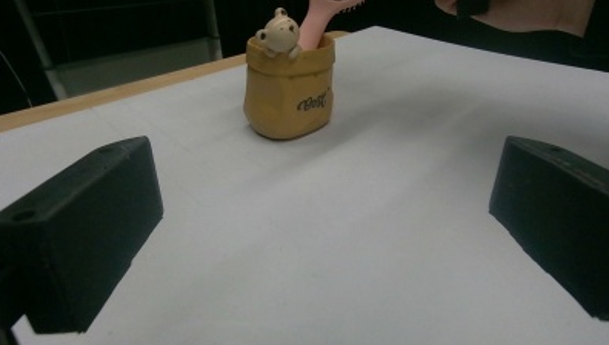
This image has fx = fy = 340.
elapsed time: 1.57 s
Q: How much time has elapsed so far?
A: 1.57 s
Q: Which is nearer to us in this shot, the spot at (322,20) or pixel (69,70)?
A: spot at (322,20)
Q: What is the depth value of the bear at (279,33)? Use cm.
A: 24.2
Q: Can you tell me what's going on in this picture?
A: A sack-shaped holder with a little animal figure on its rim and a pink item inside stands on a white tabletop between two dark gripper jaws, with part of a person's hand in view.
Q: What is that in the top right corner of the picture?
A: It is part of a person's hand and wrist with a dark sleeve.
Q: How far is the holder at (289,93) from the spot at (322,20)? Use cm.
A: 7.7
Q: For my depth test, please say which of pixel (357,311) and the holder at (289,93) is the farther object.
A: holder at (289,93)
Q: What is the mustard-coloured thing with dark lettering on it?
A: It is a small holder shaped like a sack with a rolled rim.
